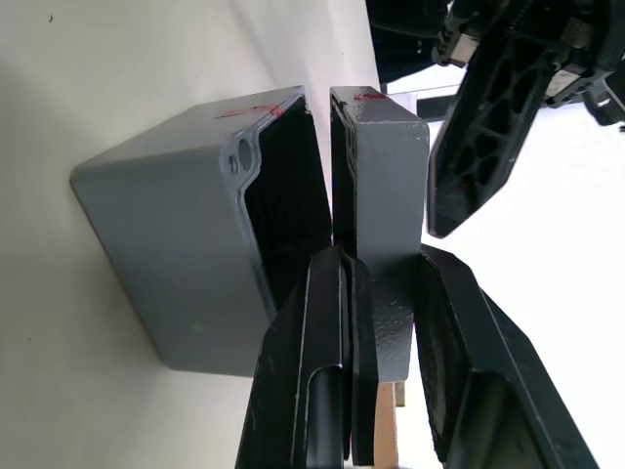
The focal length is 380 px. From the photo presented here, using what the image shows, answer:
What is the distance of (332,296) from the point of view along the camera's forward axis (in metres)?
0.073

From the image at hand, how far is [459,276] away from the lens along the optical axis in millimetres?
75

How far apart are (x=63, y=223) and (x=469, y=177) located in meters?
0.118

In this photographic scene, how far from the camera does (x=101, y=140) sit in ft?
0.292

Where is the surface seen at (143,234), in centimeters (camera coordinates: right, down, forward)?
(-3.8, 0.0, 8.5)

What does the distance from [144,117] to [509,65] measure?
0.376 ft

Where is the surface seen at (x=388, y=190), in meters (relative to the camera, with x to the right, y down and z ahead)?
(0.016, -0.009, 0.081)

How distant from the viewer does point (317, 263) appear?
8.7 cm

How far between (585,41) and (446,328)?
120 millimetres

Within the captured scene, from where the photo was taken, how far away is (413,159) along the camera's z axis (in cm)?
7.8

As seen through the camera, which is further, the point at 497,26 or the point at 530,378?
the point at 497,26

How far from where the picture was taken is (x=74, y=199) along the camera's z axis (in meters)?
0.083

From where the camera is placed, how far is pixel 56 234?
7.8cm

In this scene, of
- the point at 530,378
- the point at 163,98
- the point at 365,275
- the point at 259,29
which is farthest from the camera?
the point at 259,29

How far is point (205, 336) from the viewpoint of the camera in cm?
9.8

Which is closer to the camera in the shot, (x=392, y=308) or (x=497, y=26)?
(x=392, y=308)

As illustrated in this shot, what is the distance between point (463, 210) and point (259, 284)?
3.18 inches

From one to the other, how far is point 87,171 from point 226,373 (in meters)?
0.061

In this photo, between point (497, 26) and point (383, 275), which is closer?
point (383, 275)

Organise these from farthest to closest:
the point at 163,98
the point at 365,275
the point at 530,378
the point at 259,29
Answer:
the point at 259,29 → the point at 163,98 → the point at 365,275 → the point at 530,378

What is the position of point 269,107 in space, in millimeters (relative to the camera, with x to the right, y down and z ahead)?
(-12, -34, 106)

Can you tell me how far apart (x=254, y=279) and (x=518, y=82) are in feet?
0.347

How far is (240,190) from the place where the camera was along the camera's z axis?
3.16 inches
